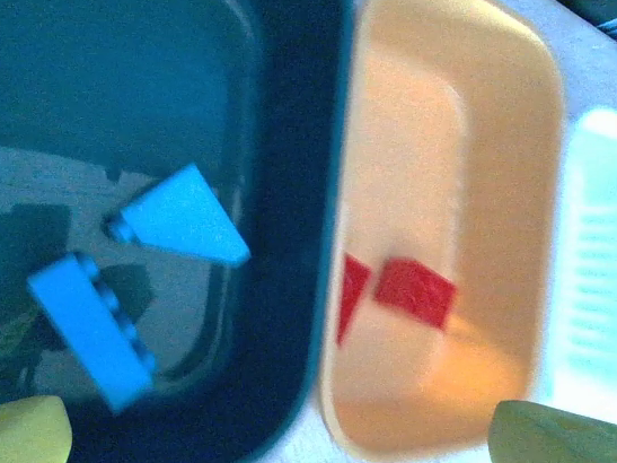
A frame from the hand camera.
[request] With depth held fixed, what translation aligns the gripper with the yellow-orange container at 497,125? Round it.
[reply] Right 15 centimeters and up 2 centimeters
[request] With depth held fixed, what translation aligns the gripper with the dark teal container at 296,159? Round it.
[reply] Right 1 centimeter and up 2 centimeters
[request] Estimate how much forward motion is left before the fingertips draw even with the yellow-orange container at 497,125. Round it.
[reply] 24 centimeters
